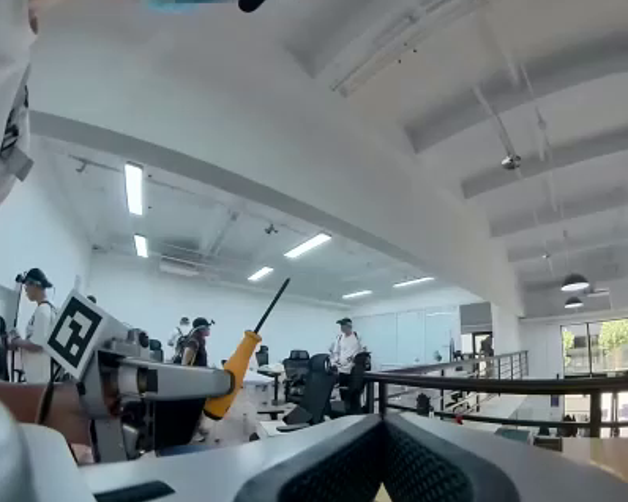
### Looking at this photo, what's the depth of the spot at (431, 332) (feet)? Round it. Just the number.
17

### Which of the spot at (278, 108) and the spot at (228, 243) is at the front, depth-wise?
spot at (278, 108)

### So how far away from us is the spot at (477, 207) in this picture (feet)? Round it. Just the number.
13

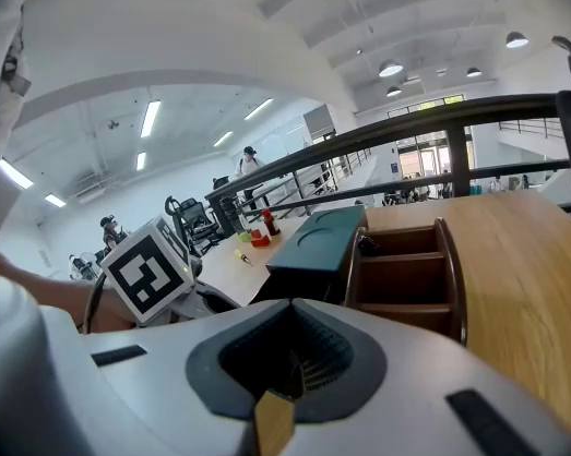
### Looking at this photo, what's the depth of the spot at (237, 76) (feet)? Round it. Just the number.
5

### Which of the spot at (171, 261) and the spot at (227, 204) is at the front, depth-wise?
spot at (171, 261)

### So how far away from us is the spot at (153, 190) in this picture (feet)? Round it. Just the number.
15

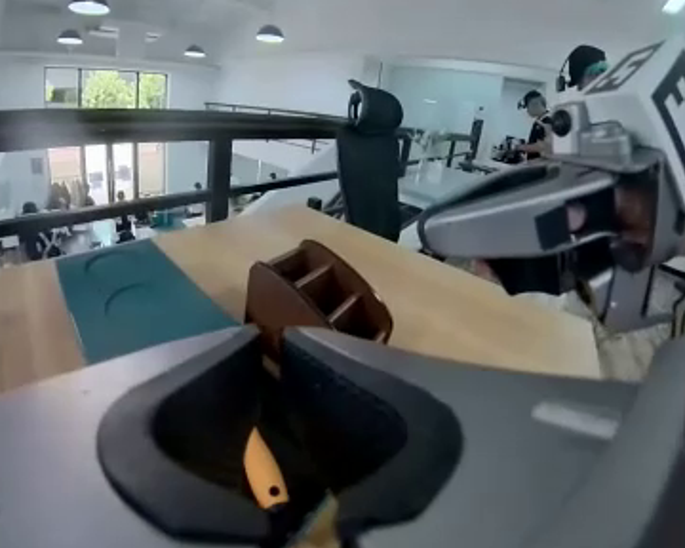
### Which of the spot at (10, 354) and the spot at (389, 343) is at the front, depth-wise?
spot at (10, 354)

### So how far away from us is the spot at (82, 8) in this picture (feet)? Round it. Just the number.
5

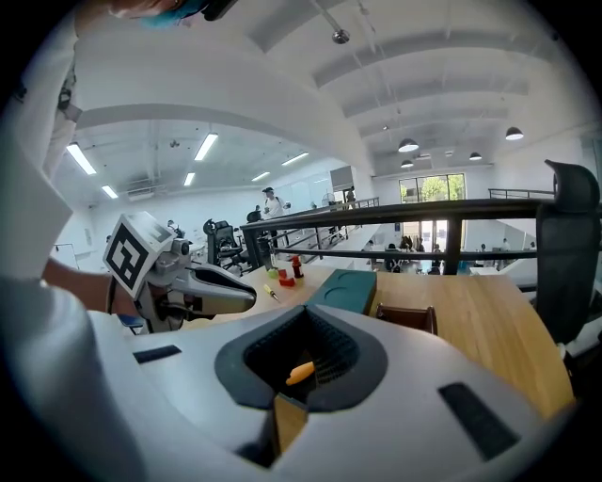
### Which of the spot at (388, 148) and the spot at (186, 138) is at the front, depth-wise?
spot at (186, 138)

### So how far away from us is the spot at (367, 117) in this picture (feet)? Round it. Just the number.
11

